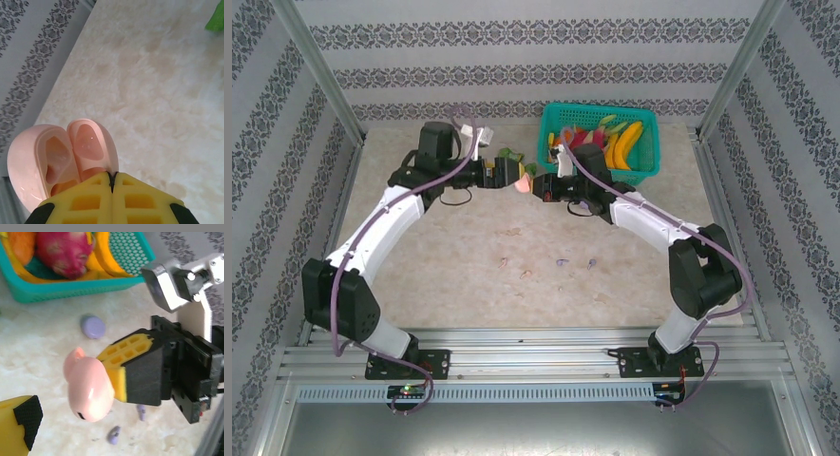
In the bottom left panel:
Does a 3 cm opening suffice to grasp the round purple case at pixel (92, 325) across its width? Answer: No
Not the pixel distance, the real one: how far is the round purple case at pixel (92, 325) from the teal basket at pixel (80, 287), in centimetres? Just the number. Answer: 10.9
Camera distance of the round purple case at pixel (92, 325), in centimetres? Just the number. Answer: 41.5
